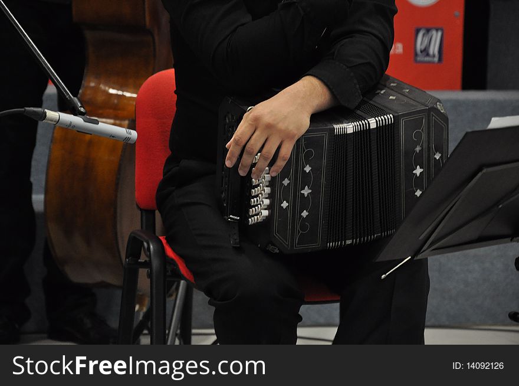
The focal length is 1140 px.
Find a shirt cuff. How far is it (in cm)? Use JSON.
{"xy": [338, 81], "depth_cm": 227.6}
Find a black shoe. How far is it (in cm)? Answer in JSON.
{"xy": [83, 330], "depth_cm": 339.1}
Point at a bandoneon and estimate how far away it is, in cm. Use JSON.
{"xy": [338, 173], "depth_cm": 223.9}
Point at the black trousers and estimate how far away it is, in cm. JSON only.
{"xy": [272, 277], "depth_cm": 224.1}
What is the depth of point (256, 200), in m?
2.222
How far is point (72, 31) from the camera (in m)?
3.380
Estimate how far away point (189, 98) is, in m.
2.483
